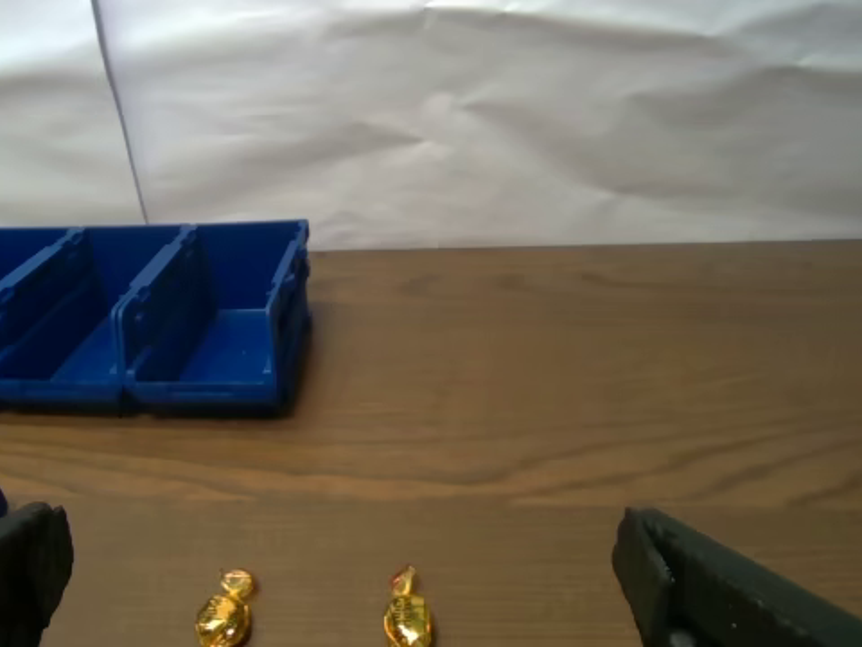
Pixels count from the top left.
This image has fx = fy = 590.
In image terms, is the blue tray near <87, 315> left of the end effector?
Yes.
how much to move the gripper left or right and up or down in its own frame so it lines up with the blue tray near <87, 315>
Left by 22.2 cm, then down by 14.5 cm.
